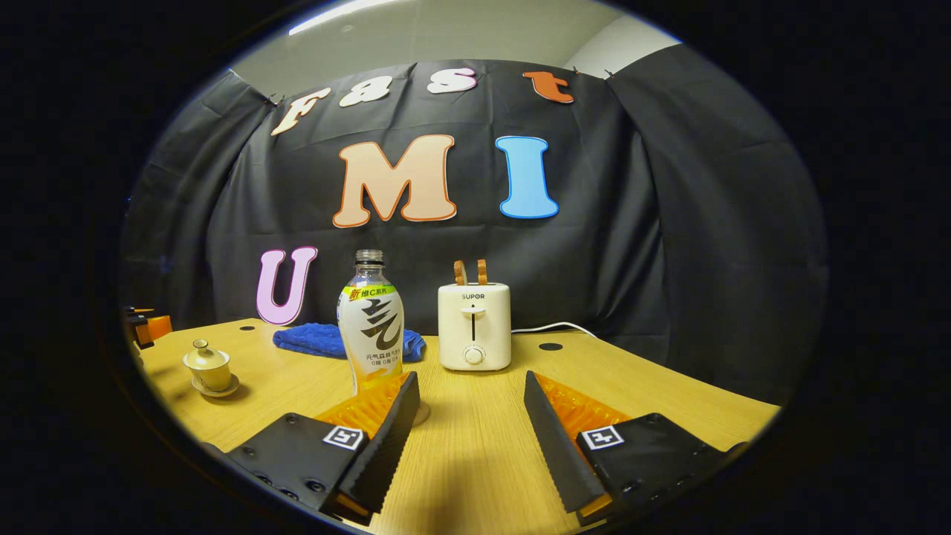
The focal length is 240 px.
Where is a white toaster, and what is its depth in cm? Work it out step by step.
Location: (473, 303)
Edges: (438, 326), (510, 326)
Size in pixels = 510 − 438 = 72 px
Actual size ≈ 12.5 cm
Depth = focal length × actual size / size in pixels = 240 × 12.5 / 72 = 41.7 cm
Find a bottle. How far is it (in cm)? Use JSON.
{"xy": [368, 302], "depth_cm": 17.7}
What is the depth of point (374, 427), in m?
0.075
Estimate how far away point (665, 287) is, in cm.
53.2
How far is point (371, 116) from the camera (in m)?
0.618
